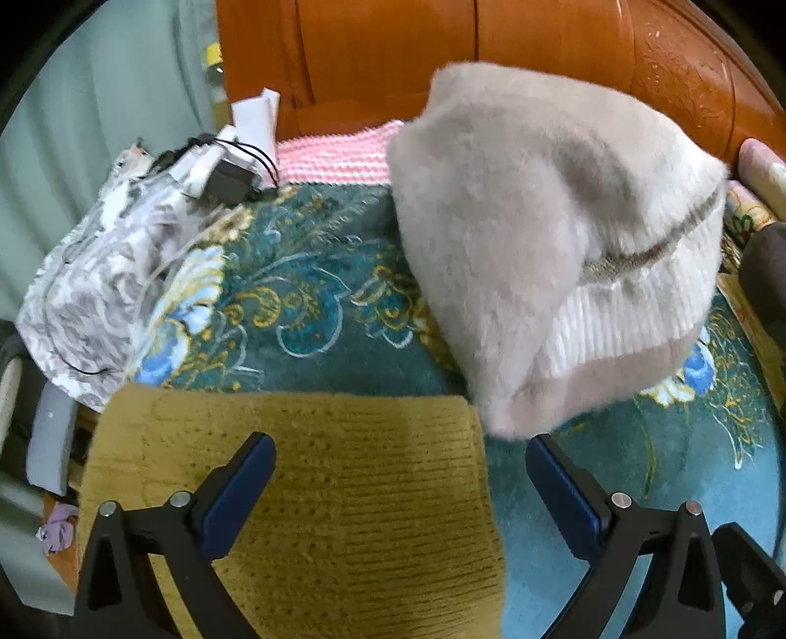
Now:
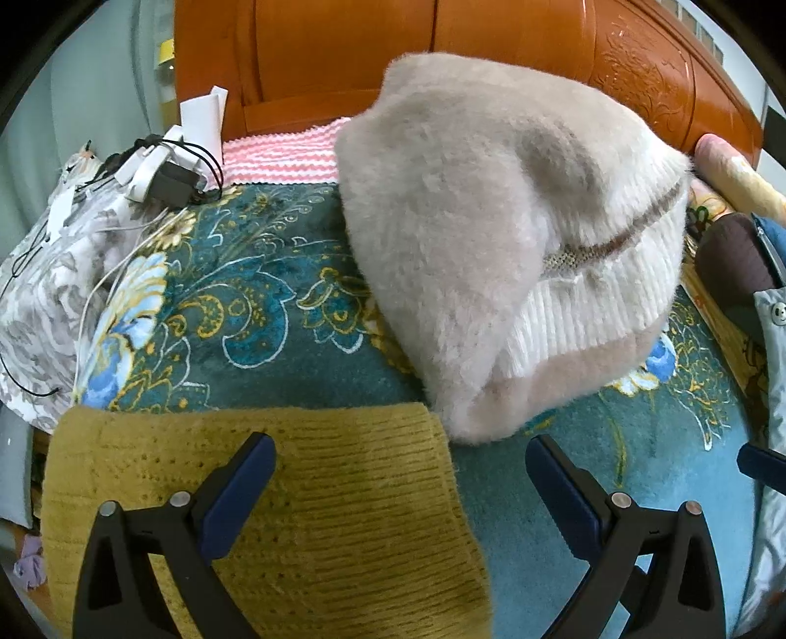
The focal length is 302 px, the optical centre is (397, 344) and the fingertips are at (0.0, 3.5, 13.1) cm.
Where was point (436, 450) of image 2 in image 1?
[471, 441]
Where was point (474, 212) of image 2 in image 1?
[514, 219]
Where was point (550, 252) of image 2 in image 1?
[592, 259]
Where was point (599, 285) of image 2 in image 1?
[636, 293]
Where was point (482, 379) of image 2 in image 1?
[519, 378]
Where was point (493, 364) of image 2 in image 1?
[531, 365]
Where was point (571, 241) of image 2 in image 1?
[612, 248]
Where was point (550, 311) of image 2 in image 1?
[588, 317]
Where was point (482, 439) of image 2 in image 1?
[517, 437]
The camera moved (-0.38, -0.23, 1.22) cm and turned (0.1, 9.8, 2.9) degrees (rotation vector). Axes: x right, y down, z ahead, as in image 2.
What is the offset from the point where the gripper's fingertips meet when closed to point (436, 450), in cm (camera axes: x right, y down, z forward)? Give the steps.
In image 1: (471, 441)
Lens distortion: too large to triangulate
Depth ~ 13.6 cm
Right of the camera ~ 1.8 cm
Down from the camera ~ 5.0 cm
Offset = (right, down, depth) - fingertips = (1.8, 5.0, 13.6) - (0.0, 3.5, 13.1) = (1.8, 1.5, 0.5) cm
Is that point where the fingertips would close? maybe
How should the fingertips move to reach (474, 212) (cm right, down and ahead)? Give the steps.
In image 1: (514, 219)
Lens distortion: too large to triangulate
Depth ~ 11.9 cm
Right of the camera ~ 3.3 cm
Down from the camera ~ -5.8 cm
Offset = (right, down, depth) - fingertips = (3.3, -5.8, 11.9) - (0.0, 3.5, 13.1) = (3.3, -9.3, -1.2) cm
Is that point where the fingertips would close? no
